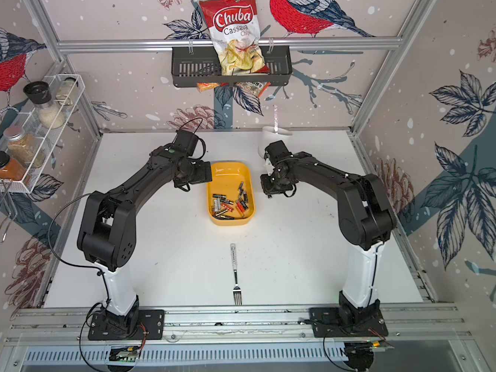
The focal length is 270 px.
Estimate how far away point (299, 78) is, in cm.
111.1
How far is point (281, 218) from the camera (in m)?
0.96
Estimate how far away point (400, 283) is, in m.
0.81
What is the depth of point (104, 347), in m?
0.72
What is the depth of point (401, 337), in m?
0.73
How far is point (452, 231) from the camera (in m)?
0.78
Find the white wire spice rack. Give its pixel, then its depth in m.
(24, 146), 0.656 m
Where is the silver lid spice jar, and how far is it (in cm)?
(22, 145), 65.1 cm
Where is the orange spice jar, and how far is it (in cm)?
(0, 165), 59.9 cm
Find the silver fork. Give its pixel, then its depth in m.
(237, 293), 0.801 m
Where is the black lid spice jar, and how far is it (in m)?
(51, 115), 0.782 m
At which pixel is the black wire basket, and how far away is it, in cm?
(190, 68), 108.4 cm
